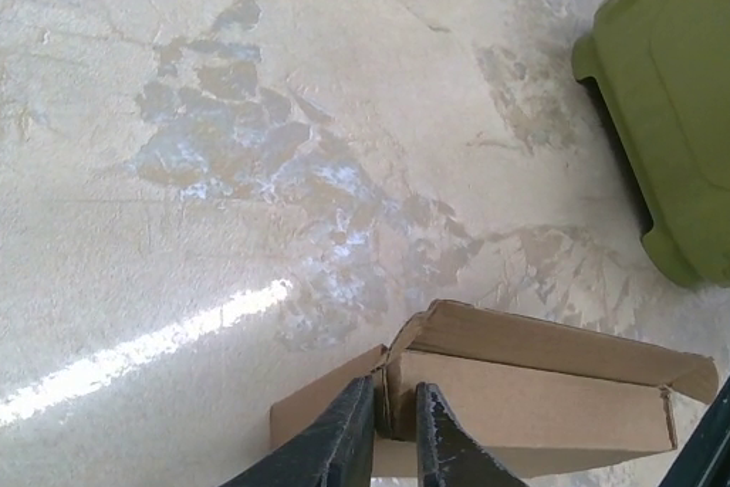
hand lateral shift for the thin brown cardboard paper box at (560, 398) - right by 0.052 m
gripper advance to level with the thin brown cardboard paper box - 0.016 m
